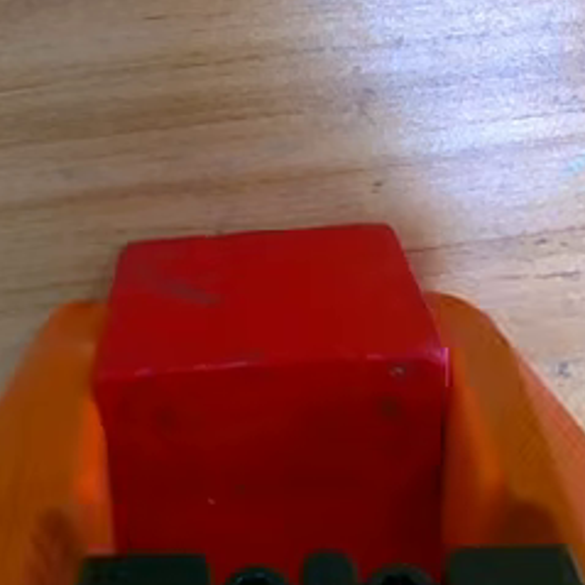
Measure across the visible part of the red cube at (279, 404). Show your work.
Real size ~ 4.0 cm
Endpoints: (96, 402), (448, 407)
Size in pixels = sqrt((448 - 96)**2 + (407 - 402)**2) = 352 px
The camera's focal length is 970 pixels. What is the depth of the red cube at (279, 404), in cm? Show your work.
Depth = focal length * real size / size in pixels = 970 * 4.0 / 352 = 11.0 cm
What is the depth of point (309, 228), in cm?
14.2
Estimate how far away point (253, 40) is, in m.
0.132
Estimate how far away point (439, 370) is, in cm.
10.8
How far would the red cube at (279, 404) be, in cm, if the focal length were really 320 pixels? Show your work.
Depth = focal length * real size / size in pixels = 320 * 4.0 / 352 = 3.6 cm
